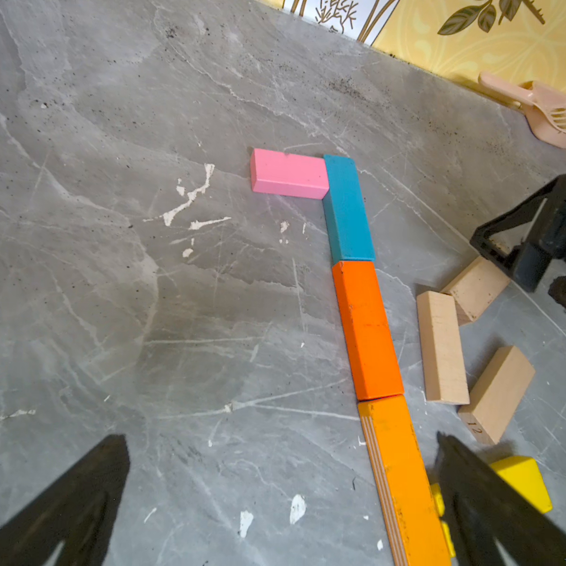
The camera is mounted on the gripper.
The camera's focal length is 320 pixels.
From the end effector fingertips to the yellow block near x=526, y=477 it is 21.6 centimeters.
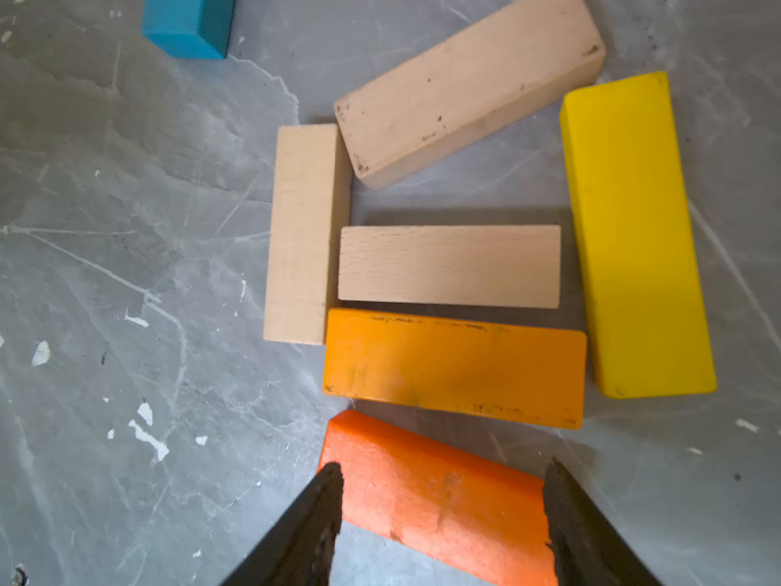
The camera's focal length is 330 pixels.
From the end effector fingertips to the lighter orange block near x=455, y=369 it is 3.3 centimeters.
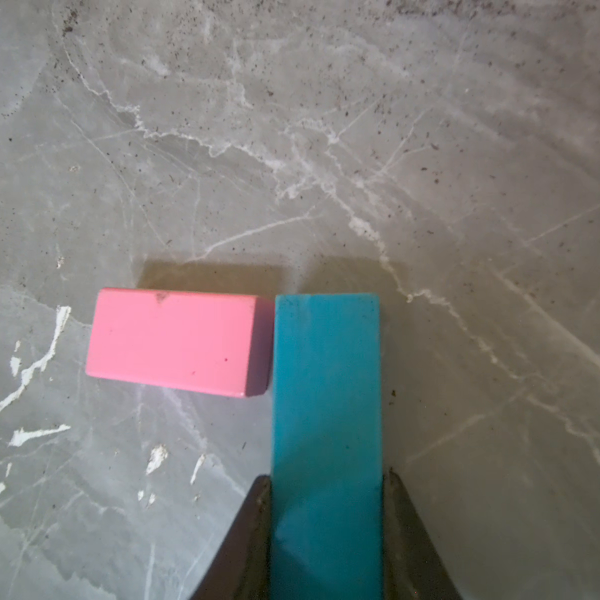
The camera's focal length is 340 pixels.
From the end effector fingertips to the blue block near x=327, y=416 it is 2.6 centimeters.
